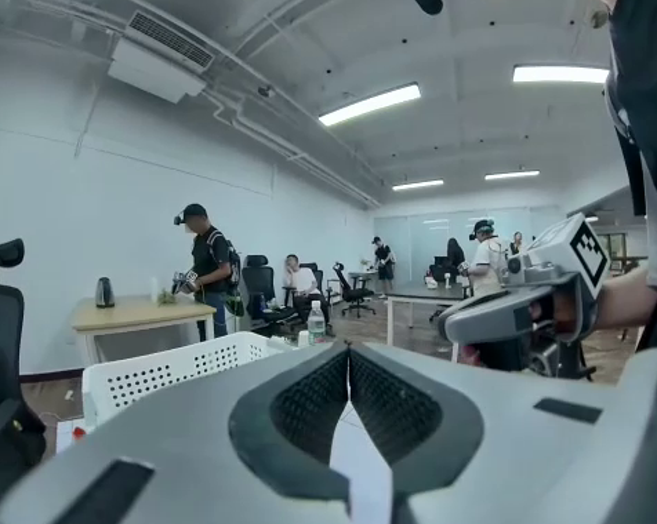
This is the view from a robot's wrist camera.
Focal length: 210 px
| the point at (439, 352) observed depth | 2252 mm |
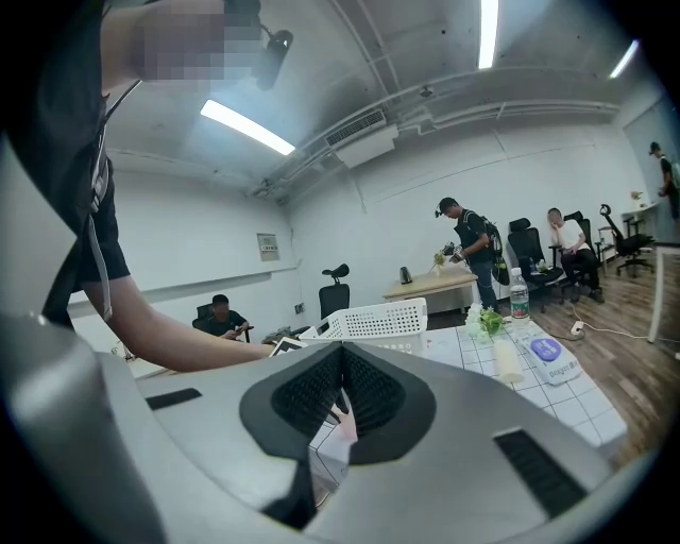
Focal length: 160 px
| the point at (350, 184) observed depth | 2897 mm |
